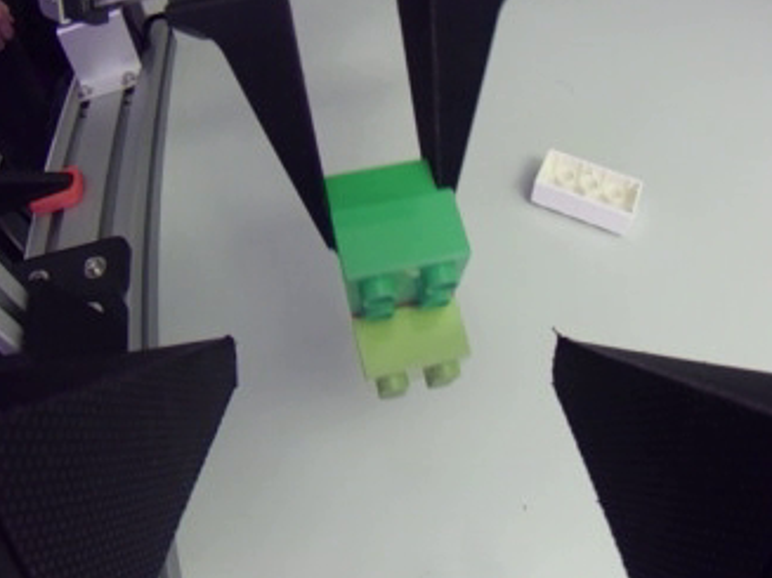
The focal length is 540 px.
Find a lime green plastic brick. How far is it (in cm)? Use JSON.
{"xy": [414, 343], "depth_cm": 15.0}
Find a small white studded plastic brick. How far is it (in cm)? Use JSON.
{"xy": [581, 192], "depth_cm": 31.1}
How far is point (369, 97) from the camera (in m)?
0.404
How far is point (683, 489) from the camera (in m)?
0.061
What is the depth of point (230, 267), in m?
0.310
